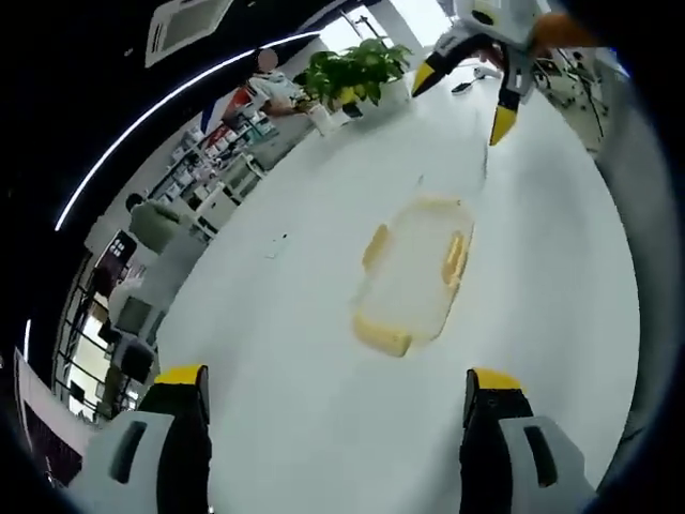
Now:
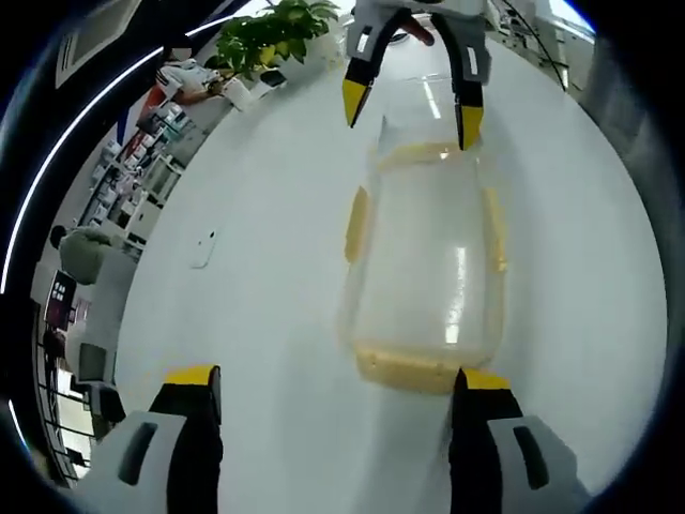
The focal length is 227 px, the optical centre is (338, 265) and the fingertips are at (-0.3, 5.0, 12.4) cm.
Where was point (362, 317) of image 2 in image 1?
[365, 305]
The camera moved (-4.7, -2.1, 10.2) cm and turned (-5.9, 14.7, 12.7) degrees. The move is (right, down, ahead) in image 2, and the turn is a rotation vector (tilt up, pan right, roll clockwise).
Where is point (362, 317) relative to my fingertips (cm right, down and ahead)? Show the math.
Same point in image 1: (365, 305)
Lens distortion: small
Corrected for the turn = (365, 305) rotated by (5.9, -14.7, -12.7) degrees = (312, 281)
Parallax in x = 312 − 362 = -50 px
Pixels from centre = 312 − 338 = -26 px
Depth = (focal length × move right − pixels from centre × move ahead) ÷ parallax = (227 × (-4.7) − (-26) × 10.2) ÷ (-50) = (-1066.9 − (-265.2)) ÷ (-50) = -801.7 ÷ (-50) = 16.0 cm
Right of the camera = (x − centre x) × depth ÷ focal length = (362 − 338) × 16.0 ÷ 227 = 1.7 cm
Down from the camera = (y − centre y) × depth ÷ focal length = (317 − 265) × 16.0 ÷ 227 = 3.7 cm
From the fingertips = (right, down, depth) − fingertips = (1.7, 3.7, 16.0) − (-0.3, 5.0, 12.4) = (2.0, -1.3, 3.6) cm
Between the fingers? no
